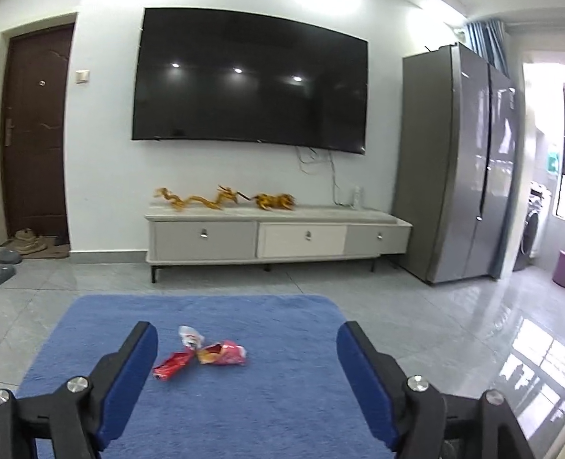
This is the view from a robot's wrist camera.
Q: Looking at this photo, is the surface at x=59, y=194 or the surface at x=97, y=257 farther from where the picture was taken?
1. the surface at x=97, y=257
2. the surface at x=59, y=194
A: 2.
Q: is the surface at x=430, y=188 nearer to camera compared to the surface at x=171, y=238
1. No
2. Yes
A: 1.
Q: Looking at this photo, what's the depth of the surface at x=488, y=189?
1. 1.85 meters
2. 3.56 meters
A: 1.
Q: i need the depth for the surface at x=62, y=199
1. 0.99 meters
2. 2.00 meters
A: 2.
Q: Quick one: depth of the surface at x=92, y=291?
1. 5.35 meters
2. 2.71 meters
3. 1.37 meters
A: 3.
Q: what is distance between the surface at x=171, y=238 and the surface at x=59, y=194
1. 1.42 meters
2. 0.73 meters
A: 1.
